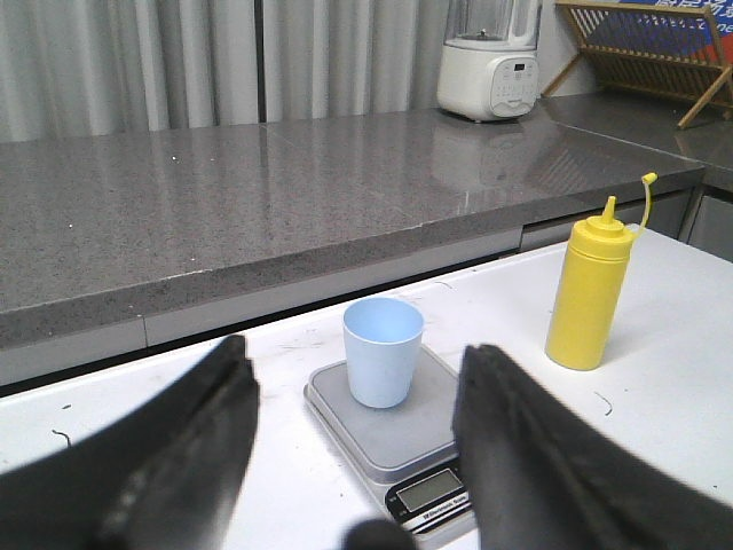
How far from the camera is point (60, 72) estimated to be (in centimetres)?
105.2

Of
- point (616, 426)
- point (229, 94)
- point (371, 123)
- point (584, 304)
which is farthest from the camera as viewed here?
point (371, 123)

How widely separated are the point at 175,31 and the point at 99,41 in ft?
0.481

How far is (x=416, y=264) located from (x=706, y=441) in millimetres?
408

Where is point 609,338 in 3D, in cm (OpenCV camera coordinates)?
(30.6, 11.3, 71.4)

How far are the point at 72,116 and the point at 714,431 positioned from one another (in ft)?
3.748

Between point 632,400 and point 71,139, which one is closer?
point 632,400

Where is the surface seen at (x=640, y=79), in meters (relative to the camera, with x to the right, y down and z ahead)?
(0.789, -0.490, 1.635)

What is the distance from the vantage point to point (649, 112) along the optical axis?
1.565 metres

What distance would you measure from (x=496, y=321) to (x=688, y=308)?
0.927ft

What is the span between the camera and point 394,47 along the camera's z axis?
139.5 centimetres

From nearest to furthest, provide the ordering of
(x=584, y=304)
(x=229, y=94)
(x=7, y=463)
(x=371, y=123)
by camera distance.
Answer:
(x=7, y=463)
(x=584, y=304)
(x=229, y=94)
(x=371, y=123)

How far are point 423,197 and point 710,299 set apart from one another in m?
0.439

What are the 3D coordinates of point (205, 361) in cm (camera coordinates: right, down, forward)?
(-2.8, 2.0, 9.9)

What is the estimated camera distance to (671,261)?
0.927 metres

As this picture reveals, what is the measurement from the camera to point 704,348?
27.69 inches

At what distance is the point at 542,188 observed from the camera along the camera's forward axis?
941mm

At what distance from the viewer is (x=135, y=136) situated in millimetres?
1111

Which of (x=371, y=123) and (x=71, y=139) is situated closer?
(x=71, y=139)

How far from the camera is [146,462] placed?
0.234 feet

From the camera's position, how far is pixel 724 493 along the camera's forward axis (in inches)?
19.74

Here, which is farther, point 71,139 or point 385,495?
point 71,139

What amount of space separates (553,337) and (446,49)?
0.913 meters
